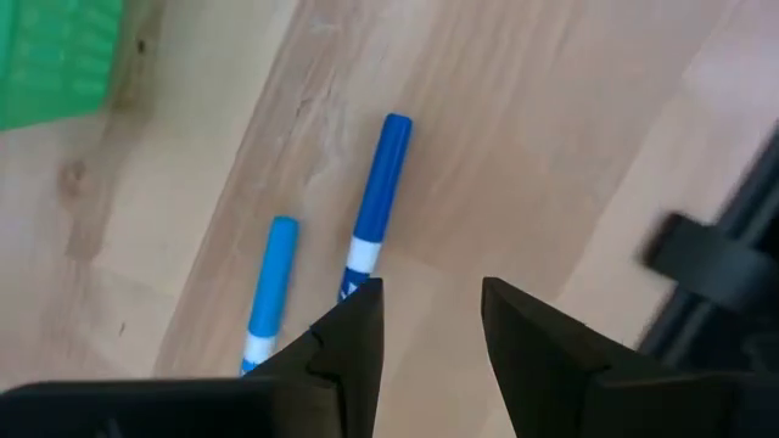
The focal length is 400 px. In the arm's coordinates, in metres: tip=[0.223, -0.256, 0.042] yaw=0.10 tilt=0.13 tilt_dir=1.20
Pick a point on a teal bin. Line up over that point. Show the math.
Teal bin: at (57, 32)
Where the gripper would land: (410, 241)
Error right in the image ≈ -0.099 m
Error up in the image ≈ 0.070 m
Image right, in the arm's axes = (cos(yaw), sin(yaw)) = (cos(0.10), sin(0.10)) = (0.995, 0.100)
Image up, in the arm's axes = (-sin(yaw), cos(yaw)) = (-0.100, 0.995)
Move = error right × image right + error up × image up = -0.099 × (0.995, 0.100) + 0.070 × (-0.100, 0.995) = (-0.106, 0.060) m
Goal = tip + move = (0.223, -0.256) + (-0.106, 0.060) = (0.117, -0.196) m
Distance to move = √((-0.106)² + 0.060²) = 0.122 m
Already lined up (within 0.02 m)? 0.122 ≥ 0.02, so no
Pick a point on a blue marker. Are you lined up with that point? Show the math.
Blue marker: at (396, 132)
Where the gripper would land: (410, 241)
Error right in the image ≈ -0.006 m
Error up in the image ≈ 0.044 m
Image right, in the arm's axes = (cos(yaw), sin(yaw)) = (cos(0.10), sin(0.10)) = (0.995, 0.100)
Image up, in the arm's axes = (-sin(yaw), cos(yaw)) = (-0.100, 0.995)
Move = error right × image right + error up × image up = -0.006 × (0.995, 0.100) + 0.044 × (-0.100, 0.995) = (-0.010, 0.043) m
Goal = tip + move = (0.223, -0.256) + (-0.010, 0.043) = (0.213, -0.213) m
Distance to move = √((-0.010)² + 0.043²) = 0.044 m
Lined up (within 0.02 m)? 0.044 ≥ 0.02, so no
